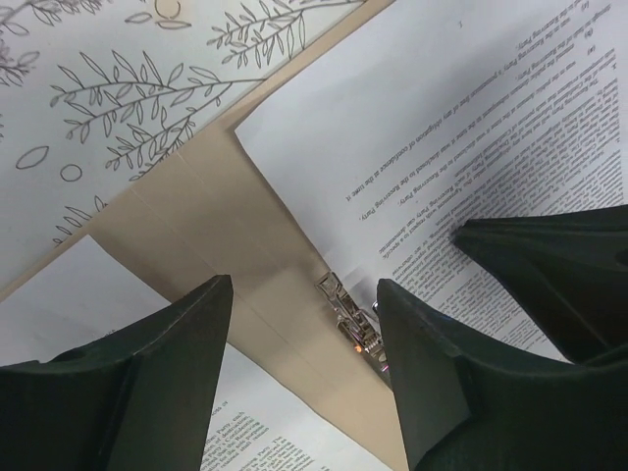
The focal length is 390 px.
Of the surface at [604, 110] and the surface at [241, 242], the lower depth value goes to the surface at [241, 242].
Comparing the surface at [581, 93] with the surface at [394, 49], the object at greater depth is the surface at [581, 93].
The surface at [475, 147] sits 7in from the camera.
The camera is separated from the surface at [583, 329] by 7in.
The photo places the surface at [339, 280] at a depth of 7in.
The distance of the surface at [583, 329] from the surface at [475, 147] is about 4in.
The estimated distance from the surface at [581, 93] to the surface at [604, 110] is 1in.
